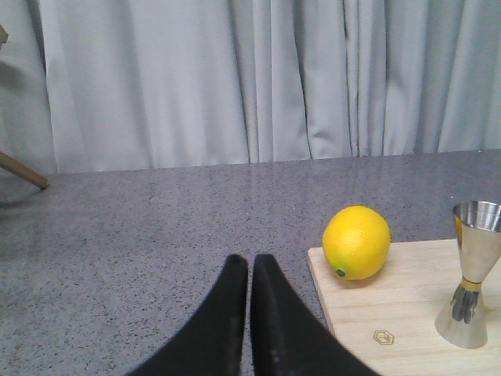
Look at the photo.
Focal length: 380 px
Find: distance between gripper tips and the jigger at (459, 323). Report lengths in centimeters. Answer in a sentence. The distance from the fingertips to the jigger at (459, 323) is 28.9 cm.
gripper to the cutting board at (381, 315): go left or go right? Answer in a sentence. Measured against the claw, the cutting board at (381, 315) lies right.
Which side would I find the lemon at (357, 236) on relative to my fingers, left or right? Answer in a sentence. With respect to the fingers, the lemon at (357, 236) is located on the right.
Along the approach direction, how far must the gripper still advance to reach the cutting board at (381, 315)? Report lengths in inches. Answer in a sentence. The forward offset of the cutting board at (381, 315) from the gripper's fingertips along the gripper's axis is 7.6 in.
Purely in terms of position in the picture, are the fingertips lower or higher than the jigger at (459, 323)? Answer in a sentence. In the picture, the fingertips appear higher than the jigger at (459, 323).
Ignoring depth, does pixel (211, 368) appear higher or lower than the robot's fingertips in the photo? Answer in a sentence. In the photo, pixel (211, 368) appears lower than the robot's fingertips.
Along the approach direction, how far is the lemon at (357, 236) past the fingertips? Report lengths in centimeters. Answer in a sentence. In the gripper's forward direction, the gap from the tips to the lemon at (357, 236) measures 23.6 cm.
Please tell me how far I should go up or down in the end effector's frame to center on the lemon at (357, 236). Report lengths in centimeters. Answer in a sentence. For the arm to point straight at the lemon at (357, 236), its up/down shift in the tool frame is 12.2 cm down.
